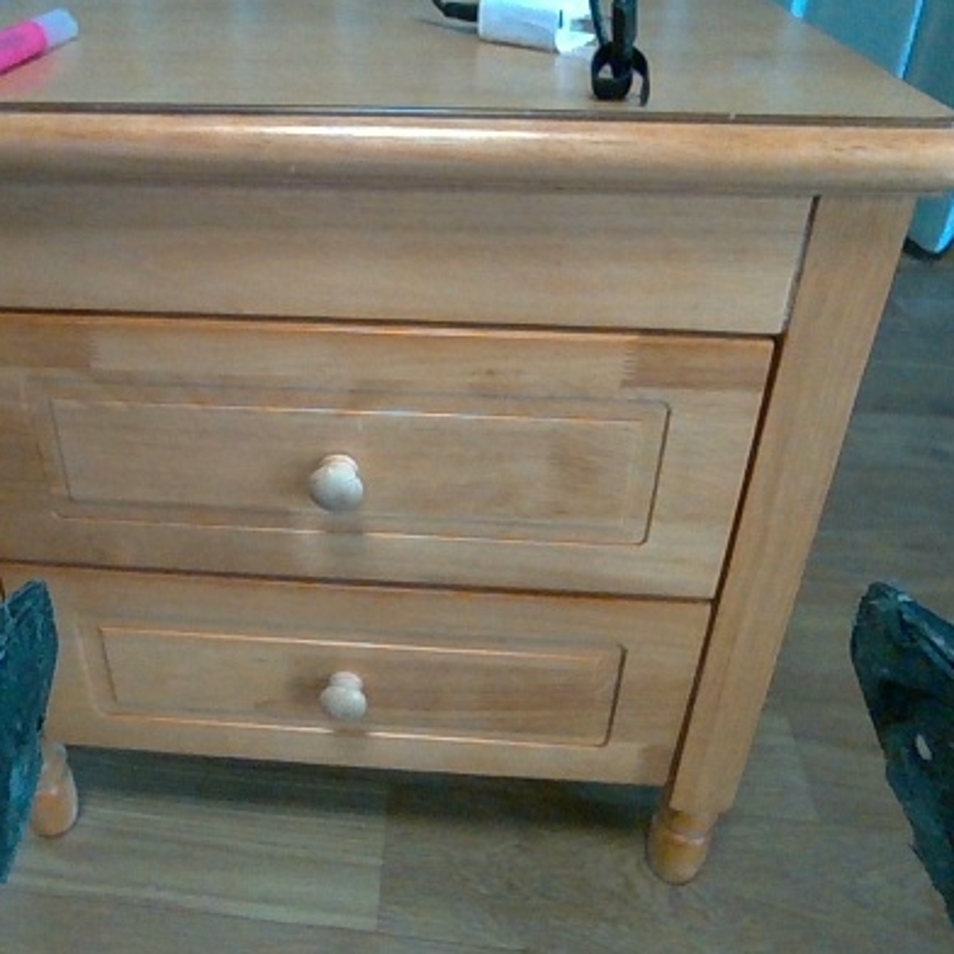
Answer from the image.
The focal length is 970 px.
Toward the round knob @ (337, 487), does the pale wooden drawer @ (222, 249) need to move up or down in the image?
down
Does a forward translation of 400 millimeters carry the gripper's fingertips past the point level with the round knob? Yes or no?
yes
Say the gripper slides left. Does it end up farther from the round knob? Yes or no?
no
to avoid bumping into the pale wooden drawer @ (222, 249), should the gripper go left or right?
right
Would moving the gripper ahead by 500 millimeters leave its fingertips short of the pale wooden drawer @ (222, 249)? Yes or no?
no
